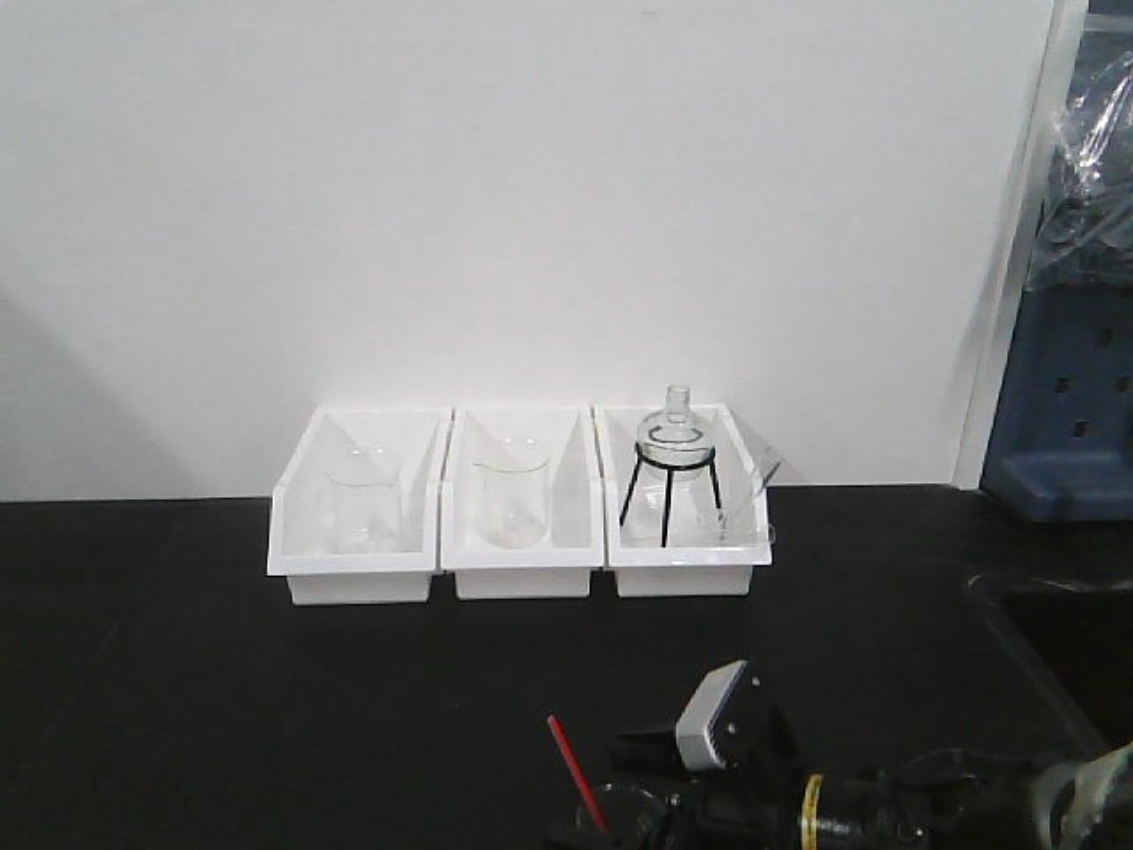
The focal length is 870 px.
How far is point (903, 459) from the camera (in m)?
1.060
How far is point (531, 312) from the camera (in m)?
0.959
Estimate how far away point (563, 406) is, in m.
1.004
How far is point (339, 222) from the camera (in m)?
0.910
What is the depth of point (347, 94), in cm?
86.2
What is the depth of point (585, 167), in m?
0.896
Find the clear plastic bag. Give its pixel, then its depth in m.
(1086, 238), 0.853 m
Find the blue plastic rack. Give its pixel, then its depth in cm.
(1059, 450), 101.6 cm
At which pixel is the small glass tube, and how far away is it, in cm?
(758, 487), 83.7 cm
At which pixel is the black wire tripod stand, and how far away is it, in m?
(668, 486), 1.020 m
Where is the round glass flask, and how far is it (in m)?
(678, 434), 0.893 m
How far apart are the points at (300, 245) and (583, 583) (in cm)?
46.0
